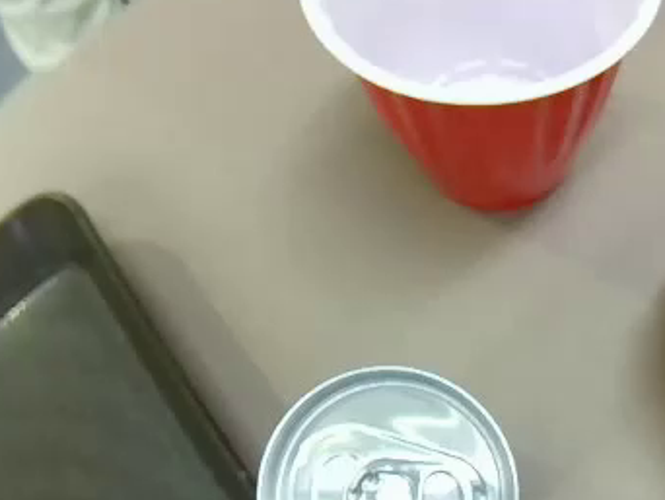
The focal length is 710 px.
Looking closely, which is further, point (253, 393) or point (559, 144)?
point (253, 393)

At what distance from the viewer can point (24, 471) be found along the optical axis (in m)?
0.265

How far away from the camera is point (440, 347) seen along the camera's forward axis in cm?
24.7

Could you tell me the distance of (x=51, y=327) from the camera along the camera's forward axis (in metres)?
0.284

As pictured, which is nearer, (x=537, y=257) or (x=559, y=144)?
(x=559, y=144)

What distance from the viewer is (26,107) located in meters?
0.337

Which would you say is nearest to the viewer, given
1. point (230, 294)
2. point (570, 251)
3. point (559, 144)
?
point (559, 144)

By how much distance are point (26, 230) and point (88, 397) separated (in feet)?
0.248

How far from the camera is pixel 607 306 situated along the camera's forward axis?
23.7 centimetres

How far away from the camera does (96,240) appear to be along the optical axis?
26.1cm

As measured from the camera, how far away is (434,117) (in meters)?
0.172

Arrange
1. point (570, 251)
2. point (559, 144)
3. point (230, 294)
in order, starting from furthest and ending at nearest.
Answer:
1. point (230, 294)
2. point (570, 251)
3. point (559, 144)

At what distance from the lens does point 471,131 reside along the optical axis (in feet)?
0.580

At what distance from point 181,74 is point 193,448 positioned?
0.168 meters

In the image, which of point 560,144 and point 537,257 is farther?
point 537,257

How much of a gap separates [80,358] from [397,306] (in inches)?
5.16

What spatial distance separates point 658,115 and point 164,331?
21.4 cm

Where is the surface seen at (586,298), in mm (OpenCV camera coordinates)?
(90, 16, 240)

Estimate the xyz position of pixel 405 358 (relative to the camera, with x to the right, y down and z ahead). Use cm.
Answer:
(2.6, 3.9, 24.8)

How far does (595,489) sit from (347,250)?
0.126 m

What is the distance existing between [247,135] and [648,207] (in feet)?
0.537

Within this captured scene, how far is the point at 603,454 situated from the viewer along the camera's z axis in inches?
8.69

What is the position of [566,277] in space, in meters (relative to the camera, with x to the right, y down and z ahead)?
(0.084, 0.009, 0.244)
